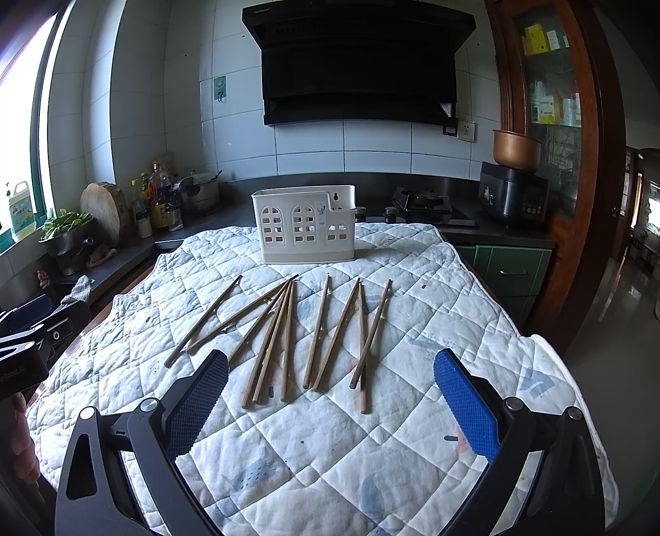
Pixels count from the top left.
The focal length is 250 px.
(1) Which is farther away in this picture, pixel (298, 497) or pixel (440, 448)?
Solution: pixel (440, 448)
(2) What distance is pixel (208, 202) from the camera at, in millimetres?
Solution: 1085
(3) Pick the farther one: pixel (368, 121) or pixel (413, 248).
Solution: pixel (368, 121)
